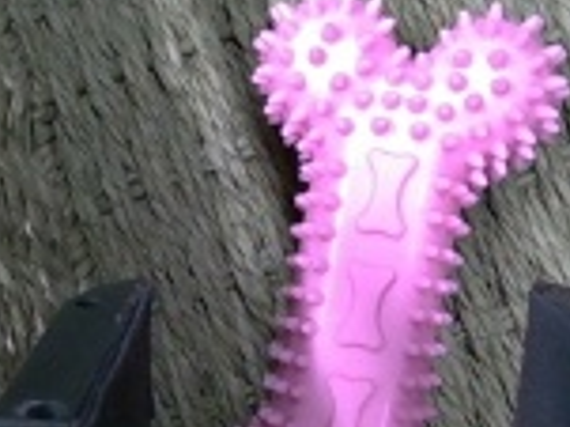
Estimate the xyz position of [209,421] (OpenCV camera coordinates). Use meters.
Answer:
(-0.016, 0.045, 0.175)

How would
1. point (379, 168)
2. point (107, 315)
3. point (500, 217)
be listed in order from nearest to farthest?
point (107, 315) < point (379, 168) < point (500, 217)

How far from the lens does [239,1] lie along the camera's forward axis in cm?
18.3

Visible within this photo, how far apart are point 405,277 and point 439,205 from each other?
1.4 centimetres

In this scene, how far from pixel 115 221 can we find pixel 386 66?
69 millimetres

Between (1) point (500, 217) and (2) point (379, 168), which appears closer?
(2) point (379, 168)

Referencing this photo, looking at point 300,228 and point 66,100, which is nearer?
point 300,228

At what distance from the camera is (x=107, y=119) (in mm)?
183

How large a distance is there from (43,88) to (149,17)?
2.9 cm

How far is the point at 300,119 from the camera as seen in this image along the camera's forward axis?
15.3cm

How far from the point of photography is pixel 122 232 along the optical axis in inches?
7.15

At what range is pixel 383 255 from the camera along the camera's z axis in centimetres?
14.8

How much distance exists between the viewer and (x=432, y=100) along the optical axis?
0.15 metres

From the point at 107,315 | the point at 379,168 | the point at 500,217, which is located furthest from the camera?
the point at 500,217

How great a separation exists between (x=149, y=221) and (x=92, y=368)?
105mm

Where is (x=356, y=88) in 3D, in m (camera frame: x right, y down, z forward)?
(0.013, -0.022, 0.151)

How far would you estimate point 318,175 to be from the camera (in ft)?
0.50

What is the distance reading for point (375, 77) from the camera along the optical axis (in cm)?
15.1

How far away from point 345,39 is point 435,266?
0.145 ft

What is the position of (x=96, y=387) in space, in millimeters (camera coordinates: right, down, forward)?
(-18, 16, 76)

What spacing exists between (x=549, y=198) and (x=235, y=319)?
0.231ft

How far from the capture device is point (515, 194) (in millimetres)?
174
